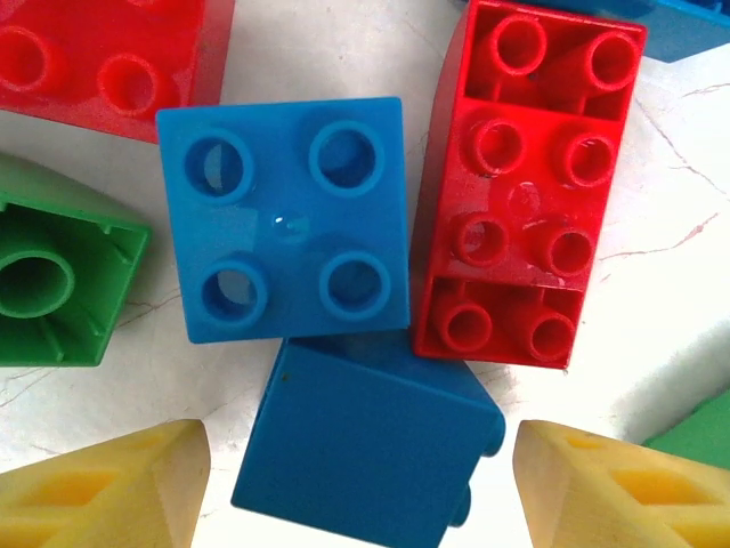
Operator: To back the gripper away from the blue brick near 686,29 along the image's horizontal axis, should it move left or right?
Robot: left
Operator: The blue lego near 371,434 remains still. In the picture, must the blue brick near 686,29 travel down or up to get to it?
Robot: down
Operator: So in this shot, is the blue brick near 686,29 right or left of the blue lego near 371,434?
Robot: right
